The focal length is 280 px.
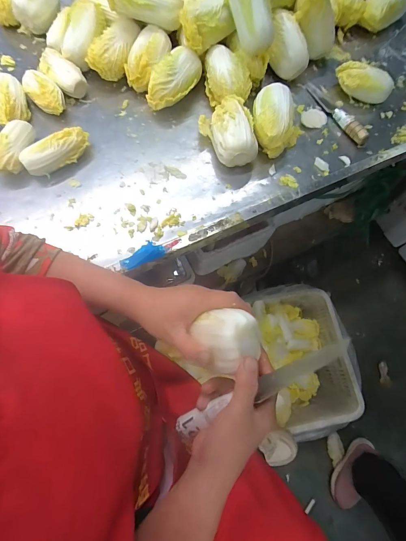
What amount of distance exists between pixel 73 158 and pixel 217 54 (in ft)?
1.157

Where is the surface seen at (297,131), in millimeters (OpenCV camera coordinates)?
(196, -288, 588)

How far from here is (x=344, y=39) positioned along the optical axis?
27.64 inches

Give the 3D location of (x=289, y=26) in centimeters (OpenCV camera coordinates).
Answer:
(17.6, -49.5, 57.7)

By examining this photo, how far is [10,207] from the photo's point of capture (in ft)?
1.678

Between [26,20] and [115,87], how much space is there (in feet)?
0.828

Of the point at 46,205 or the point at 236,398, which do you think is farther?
the point at 46,205

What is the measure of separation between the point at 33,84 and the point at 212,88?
0.343 meters

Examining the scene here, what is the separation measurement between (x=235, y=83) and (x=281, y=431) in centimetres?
89.1

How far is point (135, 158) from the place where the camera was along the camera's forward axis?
559 mm

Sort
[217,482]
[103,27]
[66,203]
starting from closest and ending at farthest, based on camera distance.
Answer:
[217,482] → [66,203] → [103,27]

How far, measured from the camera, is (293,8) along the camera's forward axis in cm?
58.9

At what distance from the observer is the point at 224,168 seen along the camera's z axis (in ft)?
1.825

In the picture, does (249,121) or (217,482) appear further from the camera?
(249,121)

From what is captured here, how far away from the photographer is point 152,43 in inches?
22.85

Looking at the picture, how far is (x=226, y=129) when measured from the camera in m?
0.521

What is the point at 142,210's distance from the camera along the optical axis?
0.519m

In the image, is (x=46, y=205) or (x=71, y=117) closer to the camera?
(x=46, y=205)

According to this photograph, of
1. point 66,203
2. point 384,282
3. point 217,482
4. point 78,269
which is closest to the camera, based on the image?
point 217,482

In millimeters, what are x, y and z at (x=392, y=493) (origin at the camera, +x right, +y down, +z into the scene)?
(612, 721, 921)

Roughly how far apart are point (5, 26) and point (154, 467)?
948mm

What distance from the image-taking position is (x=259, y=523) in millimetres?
398

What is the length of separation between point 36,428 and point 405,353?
1.554 m
